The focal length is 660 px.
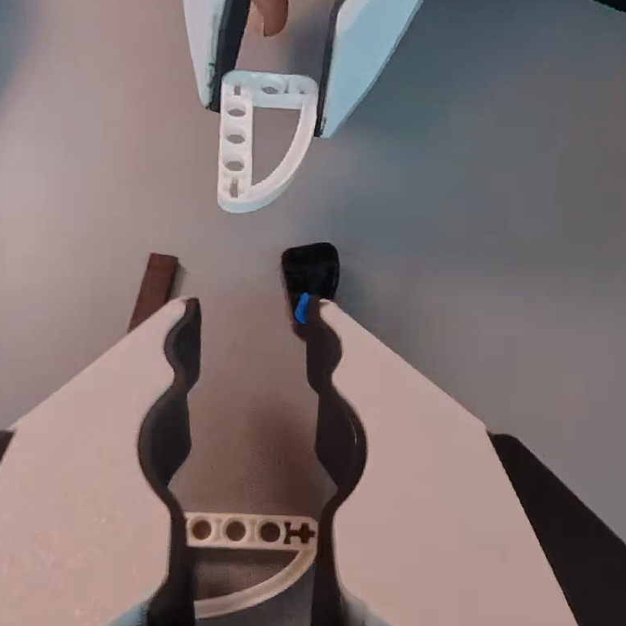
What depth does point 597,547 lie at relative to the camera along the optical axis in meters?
0.079

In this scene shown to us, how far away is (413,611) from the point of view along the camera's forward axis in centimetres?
6.9

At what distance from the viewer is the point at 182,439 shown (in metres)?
0.106

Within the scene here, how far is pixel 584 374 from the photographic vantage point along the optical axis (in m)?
0.174

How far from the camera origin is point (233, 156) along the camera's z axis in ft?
0.512
